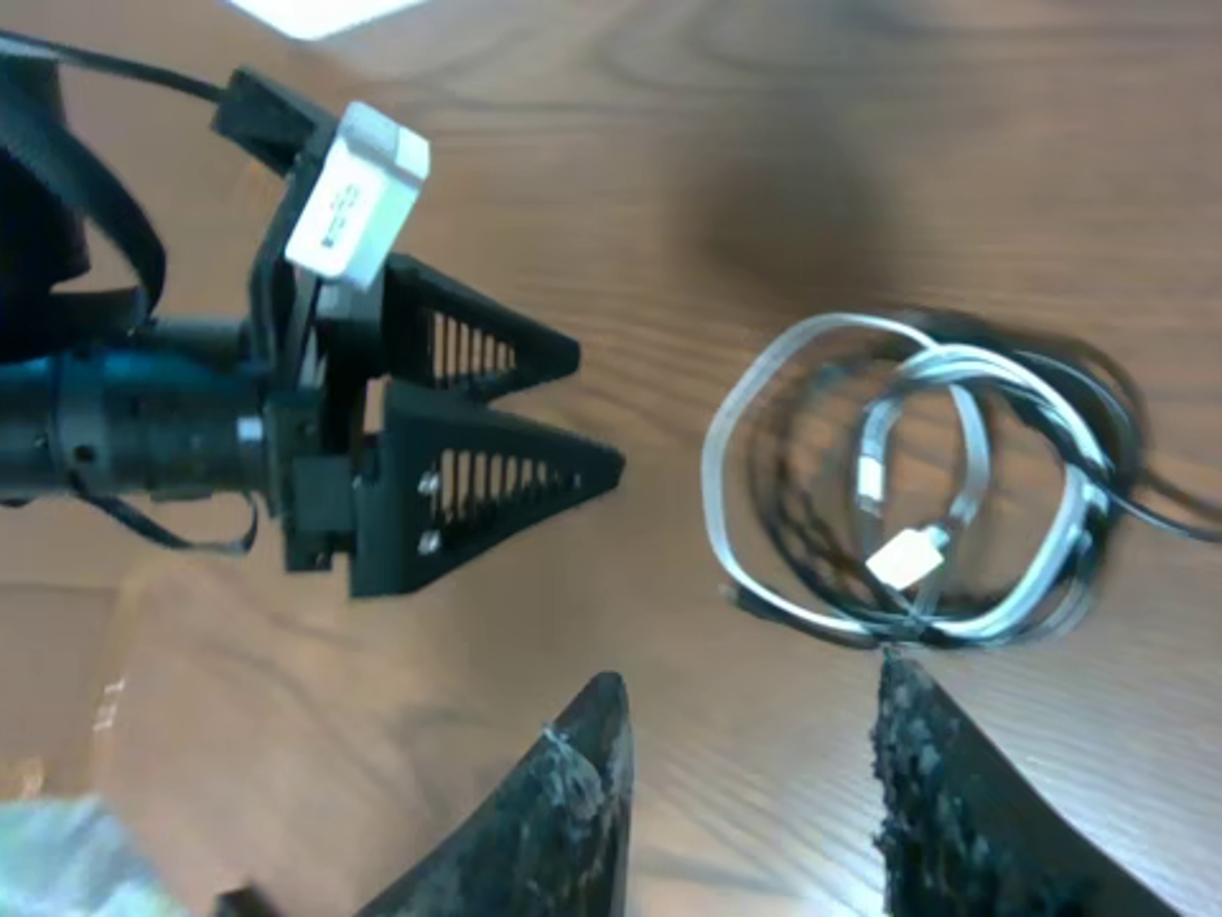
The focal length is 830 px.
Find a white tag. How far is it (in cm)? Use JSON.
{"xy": [907, 559], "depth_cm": 35.5}
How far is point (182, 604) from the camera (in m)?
0.779
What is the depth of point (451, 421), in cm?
23.0
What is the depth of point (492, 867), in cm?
6.0
